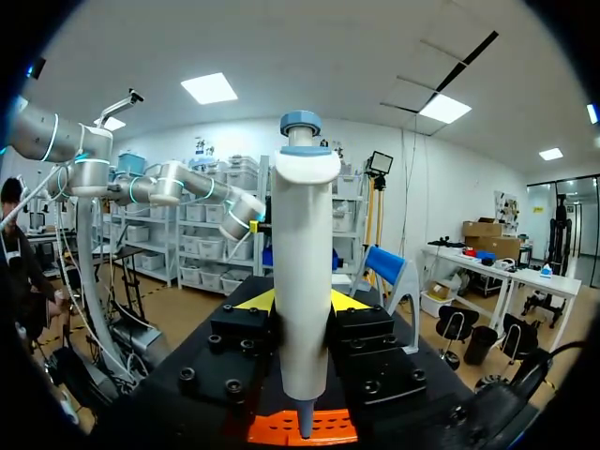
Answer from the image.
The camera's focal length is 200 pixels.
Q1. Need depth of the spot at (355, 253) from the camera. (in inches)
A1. Approximately 102.0 in

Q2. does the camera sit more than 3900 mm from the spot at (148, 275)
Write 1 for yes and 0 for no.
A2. 0

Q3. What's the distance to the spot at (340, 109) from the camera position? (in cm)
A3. Approximately 243.5 cm

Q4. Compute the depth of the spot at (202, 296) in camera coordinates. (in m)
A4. Approximately 2.169 m

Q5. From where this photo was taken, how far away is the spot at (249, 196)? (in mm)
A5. Approximately 673 mm

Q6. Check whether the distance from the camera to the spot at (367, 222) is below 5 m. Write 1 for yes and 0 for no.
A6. 1

